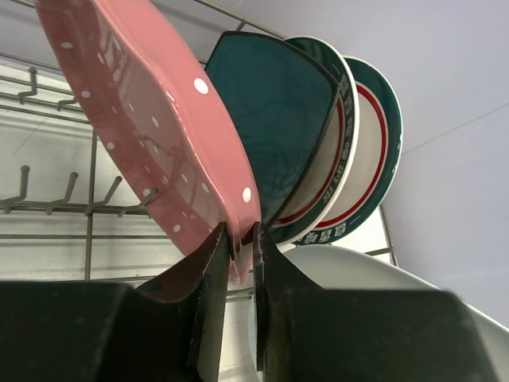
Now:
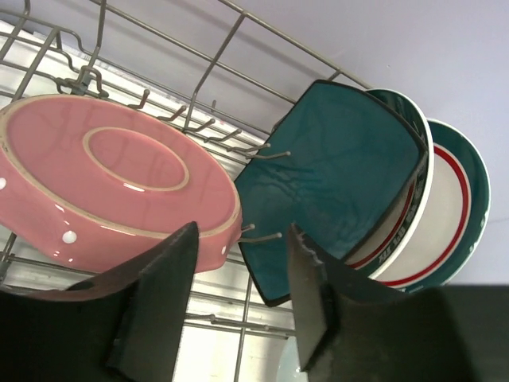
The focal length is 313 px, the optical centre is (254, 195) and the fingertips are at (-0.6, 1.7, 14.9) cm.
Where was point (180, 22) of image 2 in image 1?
out of view
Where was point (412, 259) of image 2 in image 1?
[348, 192]
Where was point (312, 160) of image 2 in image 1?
[236, 117]
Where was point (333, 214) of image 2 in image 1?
[266, 166]
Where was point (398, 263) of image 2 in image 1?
[339, 200]
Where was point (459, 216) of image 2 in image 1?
[380, 144]
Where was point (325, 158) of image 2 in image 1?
[248, 113]
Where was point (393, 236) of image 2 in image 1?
[332, 175]
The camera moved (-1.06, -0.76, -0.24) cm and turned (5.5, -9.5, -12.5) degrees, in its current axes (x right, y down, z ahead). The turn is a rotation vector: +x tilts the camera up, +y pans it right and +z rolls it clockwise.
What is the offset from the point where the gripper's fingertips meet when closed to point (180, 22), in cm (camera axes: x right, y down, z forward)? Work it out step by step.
In image 1: out of view, so can't triangulate
Depth ≈ 29.4 cm
Right of the camera ≈ -7.1 cm
Down from the camera ≈ -16.5 cm
Offset = (right, down, depth) - fingertips = (-7.1, -16.5, 29.4) - (-0.6, 1.7, 14.9) = (-6.5, -18.2, 14.5) cm
Between the fingers? no
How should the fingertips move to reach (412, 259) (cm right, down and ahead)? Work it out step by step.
In image 1: (348, 192)
Lens distortion: small
Corrected for the turn = (348, 192) rotated by (-5.5, 9.5, 12.5) degrees = (404, 251)
Parallax in x = 404 - 412 = -8 px, too small to triangulate
Depth ≈ 28.0 cm
Right of the camera ≈ 14.3 cm
Down from the camera ≈ 5.7 cm
Offset = (right, down, depth) - fingertips = (14.3, 5.7, 28.0) - (-0.6, 1.7, 14.9) = (14.9, 4.0, 13.1) cm
Between the fingers? no
